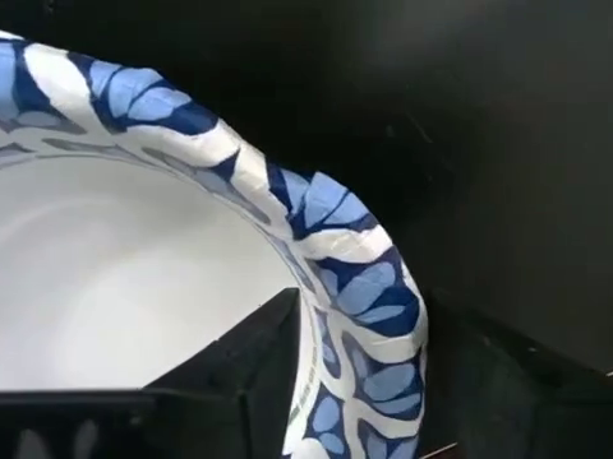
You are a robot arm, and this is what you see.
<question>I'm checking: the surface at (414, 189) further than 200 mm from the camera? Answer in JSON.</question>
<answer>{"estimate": false}</answer>
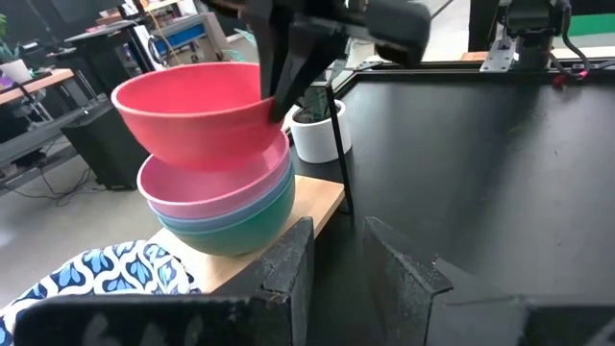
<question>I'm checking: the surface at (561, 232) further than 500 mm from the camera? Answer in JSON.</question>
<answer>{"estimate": false}</answer>
